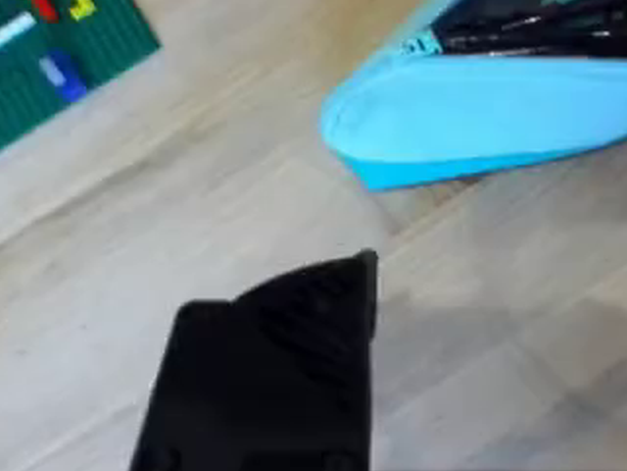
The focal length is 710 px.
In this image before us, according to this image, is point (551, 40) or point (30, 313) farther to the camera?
point (30, 313)

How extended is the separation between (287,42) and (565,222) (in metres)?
0.219

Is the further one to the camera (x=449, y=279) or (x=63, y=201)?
(x=63, y=201)

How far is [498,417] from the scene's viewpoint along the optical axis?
1.377 feet

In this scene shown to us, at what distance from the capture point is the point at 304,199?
46.3 cm

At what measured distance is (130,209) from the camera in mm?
483

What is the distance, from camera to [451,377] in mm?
428

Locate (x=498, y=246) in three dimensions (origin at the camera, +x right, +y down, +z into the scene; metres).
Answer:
(0.115, 0.007, 0.436)

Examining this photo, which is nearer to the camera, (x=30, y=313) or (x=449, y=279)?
(x=449, y=279)

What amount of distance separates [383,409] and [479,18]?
24.1 cm

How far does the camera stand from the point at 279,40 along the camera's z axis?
0.484 meters

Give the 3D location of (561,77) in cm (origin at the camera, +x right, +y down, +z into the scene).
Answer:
(12.7, -8.1, 35.6)

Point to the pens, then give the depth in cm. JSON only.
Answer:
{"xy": [571, 26], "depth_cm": 41.3}

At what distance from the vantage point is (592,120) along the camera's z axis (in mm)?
384

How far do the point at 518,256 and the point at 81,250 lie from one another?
283 millimetres

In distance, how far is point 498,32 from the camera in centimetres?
41.4

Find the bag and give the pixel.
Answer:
[528, 53]

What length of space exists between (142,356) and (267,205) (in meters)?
0.124

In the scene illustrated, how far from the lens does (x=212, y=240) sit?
0.470m
